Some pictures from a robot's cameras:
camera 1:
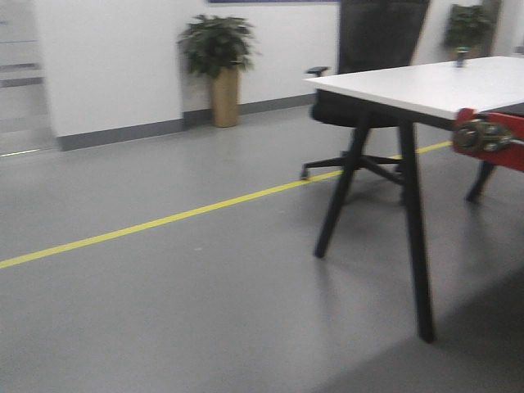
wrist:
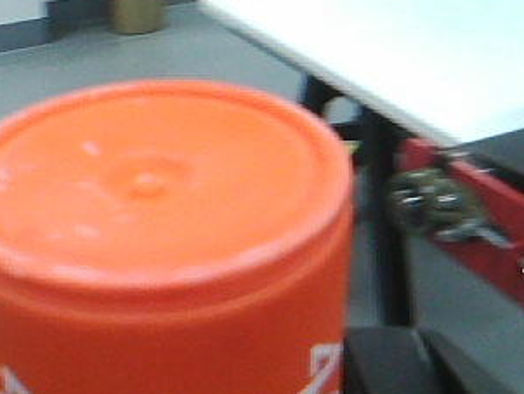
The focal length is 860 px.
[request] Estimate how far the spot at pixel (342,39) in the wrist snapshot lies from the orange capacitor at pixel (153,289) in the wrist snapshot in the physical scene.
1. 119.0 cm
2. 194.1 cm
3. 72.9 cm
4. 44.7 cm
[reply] 1
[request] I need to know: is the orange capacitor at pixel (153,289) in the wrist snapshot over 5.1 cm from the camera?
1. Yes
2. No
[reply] 1
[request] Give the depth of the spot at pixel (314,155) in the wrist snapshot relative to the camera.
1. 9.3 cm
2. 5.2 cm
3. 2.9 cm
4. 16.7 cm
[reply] 1
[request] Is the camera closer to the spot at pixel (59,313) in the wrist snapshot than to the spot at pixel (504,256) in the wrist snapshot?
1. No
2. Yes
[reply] 2
